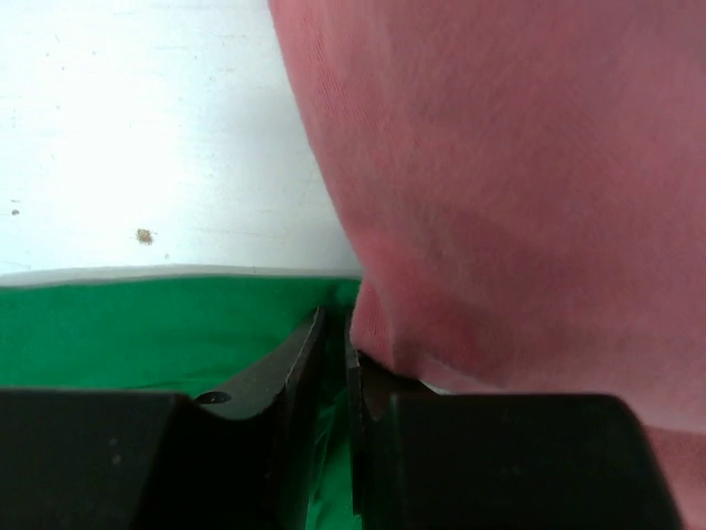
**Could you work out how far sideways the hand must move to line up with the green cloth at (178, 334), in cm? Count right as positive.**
-6.1

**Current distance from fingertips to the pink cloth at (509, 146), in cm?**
7.7

